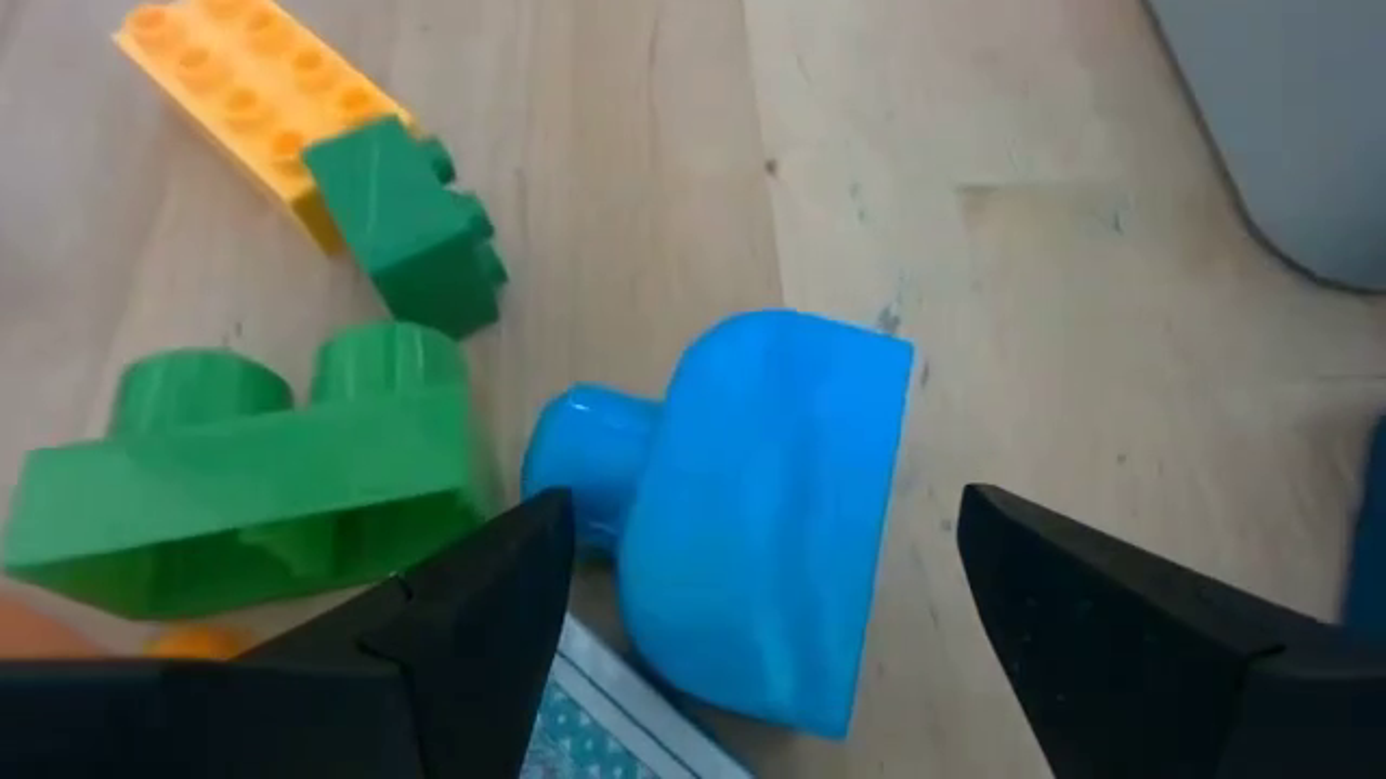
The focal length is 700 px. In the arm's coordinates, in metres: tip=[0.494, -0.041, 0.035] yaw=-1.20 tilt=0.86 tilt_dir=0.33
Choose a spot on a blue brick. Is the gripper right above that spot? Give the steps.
Blue brick: pixel (761, 531)
Going straight down, the gripper lands at: (763, 510)
Gap right in the image ≈ -0.001 m
Gap up in the image ≈ -0.005 m
Image right, in the arm's axes = (cos(yaw), sin(yaw)) = (cos(-1.20), sin(-1.20)) = (0.362, -0.932)
Image up, in the arm's axes = (-sin(yaw), cos(yaw)) = (0.932, 0.362)
Move = gap right * image right + gap up * image up = -0.001 * (0.362, -0.932) + (-0.005) * (0.932, 0.362) = (-0.005, -0.001) m
Target = tip + move = (0.494, -0.041) + (-0.005, -0.001) = (0.489, -0.042) m
Distance to move = sqrt((-0.005)^2 + (-0.001)^2) = 0.005 m
Lined up (within 0.02 m)? 0.005 < 0.02, so yes
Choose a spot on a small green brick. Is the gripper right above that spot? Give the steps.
Small green brick: pixel (414, 228)
Going straight down, the gripper lands at: (763, 510)
Gap right in the image ≈ -0.060 m
Gap up in the image ≈ 0.048 m
Image right, in the arm's axes = (cos(yaw), sin(yaw)) = (cos(-1.20), sin(-1.20)) = (0.362, -0.932)
Image up, in the arm's axes = (-sin(yaw), cos(yaw)) = (0.932, 0.362)
Move = gap right * image right + gap up * image up = -0.060 * (0.362, -0.932) + 0.048 * (0.932, 0.362) = (0.023, 0.073) m
Target = tip + move = (0.494, -0.041) + (0.023, 0.073) = (0.517, 0.032) m
Distance to move = sqrt(0.023^2 + 0.073^2) = 0.077 m
Lined up (within 0.02 m)? 0.077 >= 0.02, so no
